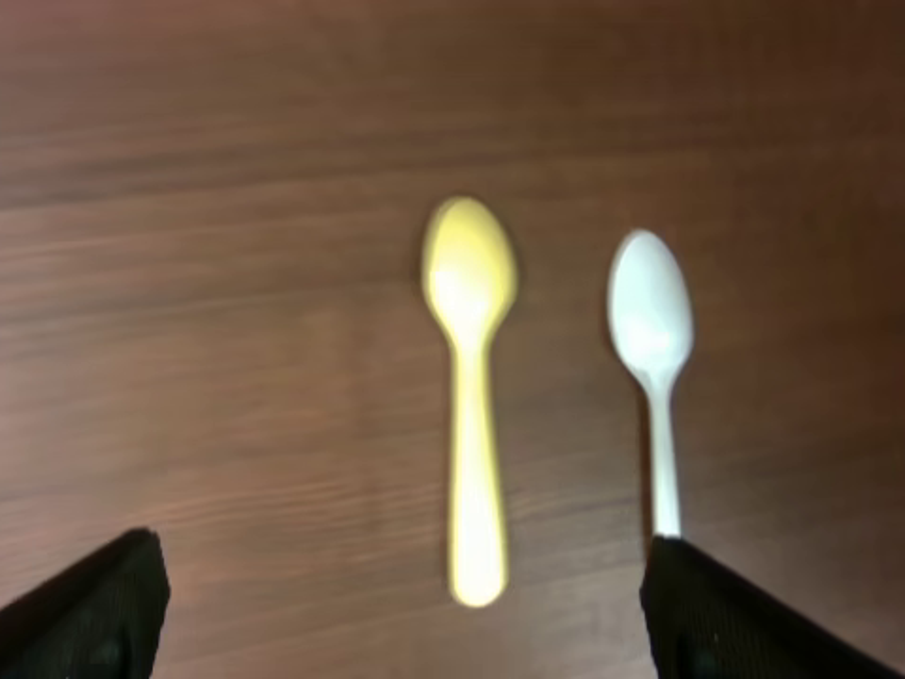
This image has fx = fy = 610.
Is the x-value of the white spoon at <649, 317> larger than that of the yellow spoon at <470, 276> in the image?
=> Yes.
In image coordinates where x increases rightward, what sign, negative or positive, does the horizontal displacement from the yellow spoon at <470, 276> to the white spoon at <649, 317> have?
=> Positive.
